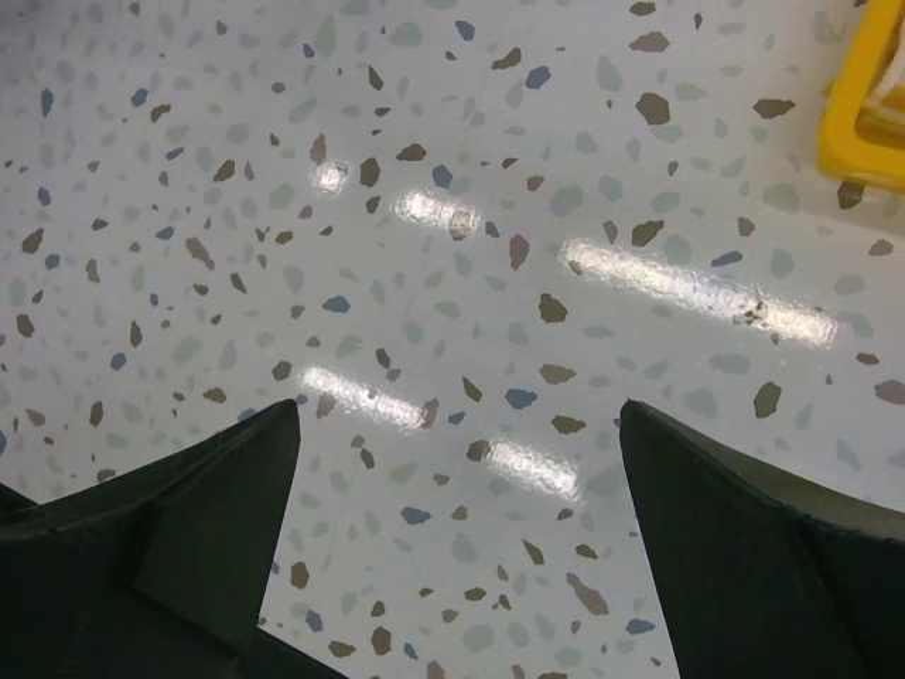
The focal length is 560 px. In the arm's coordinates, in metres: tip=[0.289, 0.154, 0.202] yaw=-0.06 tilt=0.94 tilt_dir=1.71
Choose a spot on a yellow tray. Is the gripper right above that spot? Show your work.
Yellow tray: at (859, 149)
Spot straight below the gripper: (545, 388)
Error right in the image ≈ 0.144 m
Error up in the image ≈ 0.105 m
Image right, in the arm's axes = (cos(yaw), sin(yaw)) = (cos(-0.06), sin(-0.06)) = (0.998, -0.060)
Image up, in the arm's axes = (-sin(yaw), cos(yaw)) = (0.060, 0.998)
Move = error right × image right + error up × image up = 0.144 × (0.998, -0.060) + 0.105 × (0.060, 0.998) = (0.150, 0.096) m
New position = tip + move = (0.289, 0.154) + (0.150, 0.096) = (0.439, 0.250) m
Length of the move = √(0.150² + 0.096²) = 0.178 m
Lined up (within 0.02 m)? 0.178 ≥ 0.02, so no
